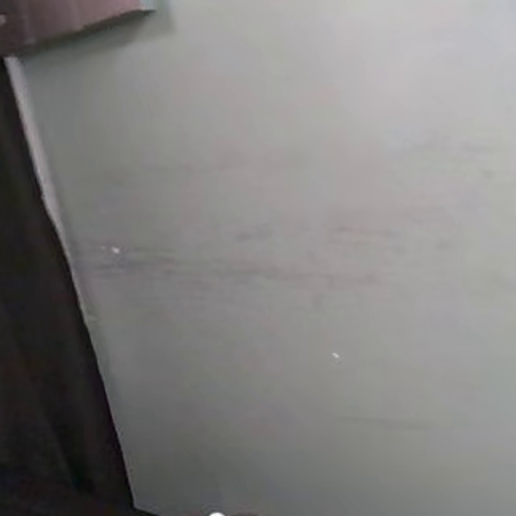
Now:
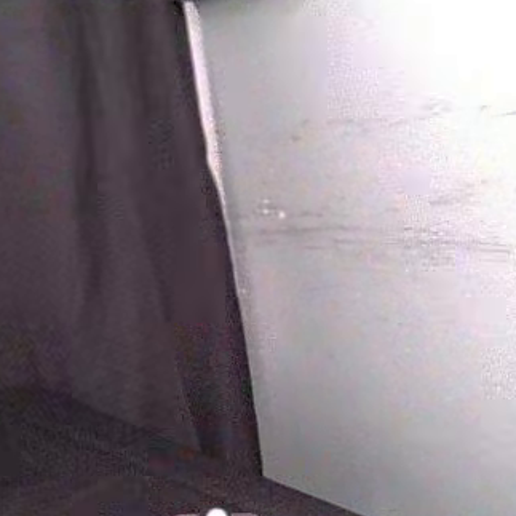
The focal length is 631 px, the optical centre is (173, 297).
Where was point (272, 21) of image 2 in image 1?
[87, 79]
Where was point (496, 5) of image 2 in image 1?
[266, 76]
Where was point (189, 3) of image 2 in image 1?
[12, 61]
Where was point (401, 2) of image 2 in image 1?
[193, 69]
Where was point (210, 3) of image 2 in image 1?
[31, 62]
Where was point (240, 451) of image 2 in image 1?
[104, 464]
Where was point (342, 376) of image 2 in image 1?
[184, 389]
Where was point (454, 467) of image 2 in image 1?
[282, 458]
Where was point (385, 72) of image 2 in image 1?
[188, 128]
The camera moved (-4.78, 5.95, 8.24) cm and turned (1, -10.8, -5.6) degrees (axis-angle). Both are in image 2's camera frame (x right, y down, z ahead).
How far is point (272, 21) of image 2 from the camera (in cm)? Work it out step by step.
Match in image 1: (87, 79)
Lens distortion: small
Corrected for the turn = (87, 79) rotated by (-1, 10.8, 5.6) degrees = (227, 91)
Disparity in y = 91 - 21 = 70 px
Pixels from centre = 91 - 297 = -206 px
Depth = (focal length * move down - pixels from centre * move ahead) / disparity = (631 * 5.95 - (-206) * 8.24) / 70 = (3754.45 - (-1697.44)) / 70 = 5451.89 / 70 = 77.9 cm
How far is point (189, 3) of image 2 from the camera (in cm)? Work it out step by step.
Match in image 1: (12, 61)
Lens distortion: small
Corrected for the turn = (12, 61) rotated by (-1, 10.8, 5.6) degrees = (157, 71)
Disparity in y = 71 - 3 = 68 px
Pixels from centre = 71 - 297 = -226 px
Depth = (focal length * move down - pixels from centre * move ahead) / disparity = (631 * 5.95 - (-226) * 8.24) / 68 = (3754.45 - (-1862.24)) / 68 = 5616.69 / 68 = 82.6 cm
